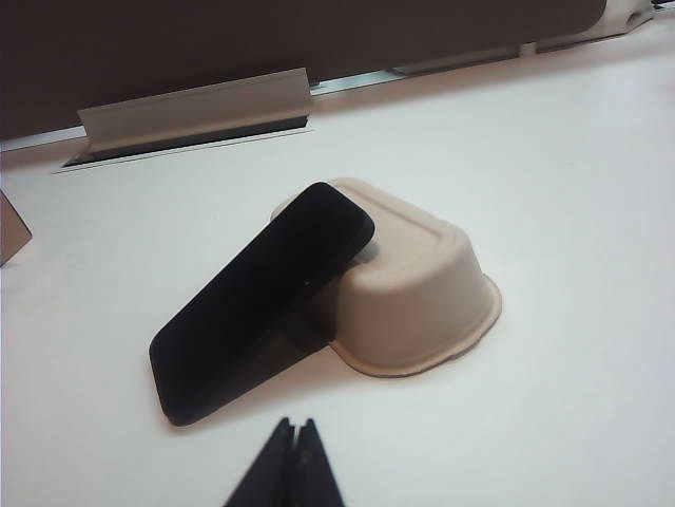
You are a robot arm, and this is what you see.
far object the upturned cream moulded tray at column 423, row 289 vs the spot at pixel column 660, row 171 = spot at pixel column 660, row 171
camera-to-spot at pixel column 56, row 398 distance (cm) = 31.4
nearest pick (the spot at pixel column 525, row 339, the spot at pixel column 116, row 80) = spot at pixel column 525, row 339
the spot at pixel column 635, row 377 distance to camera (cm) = 24.4
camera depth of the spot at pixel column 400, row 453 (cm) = 23.5
